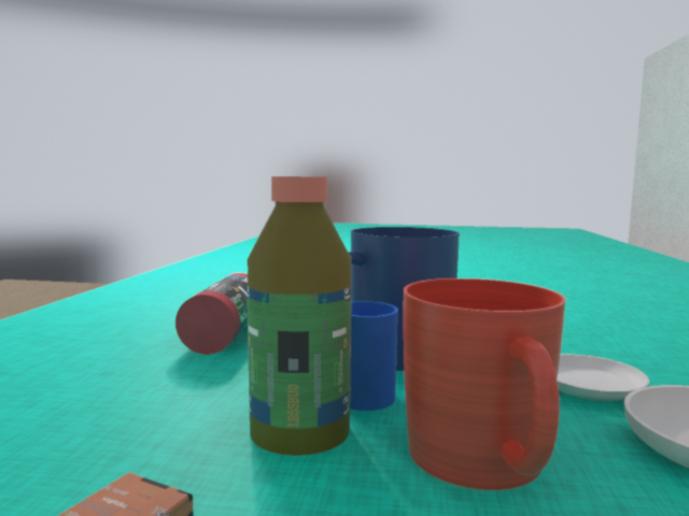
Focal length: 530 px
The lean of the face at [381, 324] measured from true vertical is 0°.
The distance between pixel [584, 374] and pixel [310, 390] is 0.227m.
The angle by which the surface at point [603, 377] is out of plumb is 90°.
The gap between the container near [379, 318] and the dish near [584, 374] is 0.105m.
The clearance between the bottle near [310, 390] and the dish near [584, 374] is 0.146m.
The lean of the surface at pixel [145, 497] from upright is 90°.
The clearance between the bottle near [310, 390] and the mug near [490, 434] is 0.029m.
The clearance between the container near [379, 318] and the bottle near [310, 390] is 0.012m.
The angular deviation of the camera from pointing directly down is 82°.
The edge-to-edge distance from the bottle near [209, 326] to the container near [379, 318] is 0.109m.
